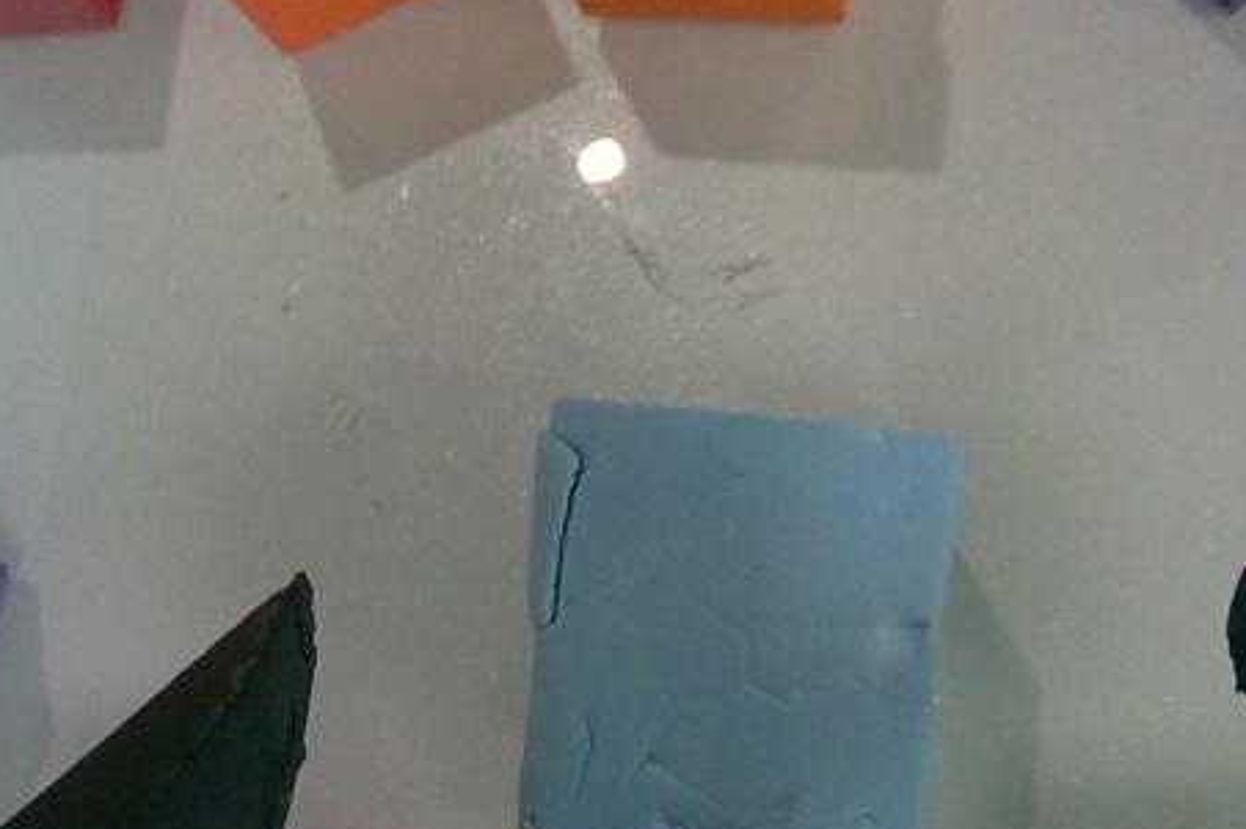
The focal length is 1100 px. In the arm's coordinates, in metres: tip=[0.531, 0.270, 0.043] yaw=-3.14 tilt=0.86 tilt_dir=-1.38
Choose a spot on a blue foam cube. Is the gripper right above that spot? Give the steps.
Blue foam cube: at (734, 568)
Spot straight below the gripper: (770, 636)
Error right in the picture: about -0.004 m
Error up in the picture: about 0.009 m
Picture right, in the arm's axes = (cos(yaw), sin(yaw)) = (cos(-3.14), sin(-3.14)) = (-1.000, -0.002)
Picture up, in the arm's axes = (-sin(yaw), cos(yaw)) = (0.002, -1.000)
Move = error right * picture right + error up * picture up = -0.004 * (-1.000, -0.002) + 0.009 * (0.002, -1.000) = (0.004, -0.009) m
Goal = tip + move = (0.531, 0.270) + (0.004, -0.009) = (0.535, 0.261) m
Distance to move = sqrt(0.004^2 + (-0.009)^2) = 0.010 m
Lined up (within 0.02 m)? 0.010 < 0.02, so yes
